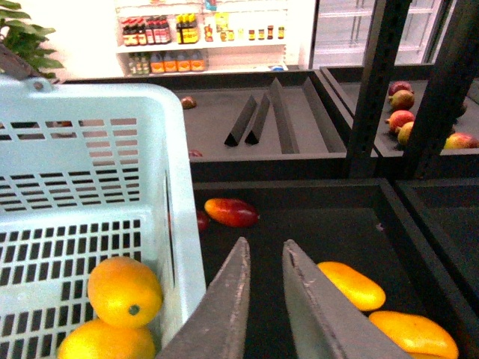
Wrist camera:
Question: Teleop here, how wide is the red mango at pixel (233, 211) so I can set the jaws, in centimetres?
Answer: 6.4

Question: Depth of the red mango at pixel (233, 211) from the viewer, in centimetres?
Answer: 66.4

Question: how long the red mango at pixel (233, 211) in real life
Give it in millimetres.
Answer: 121

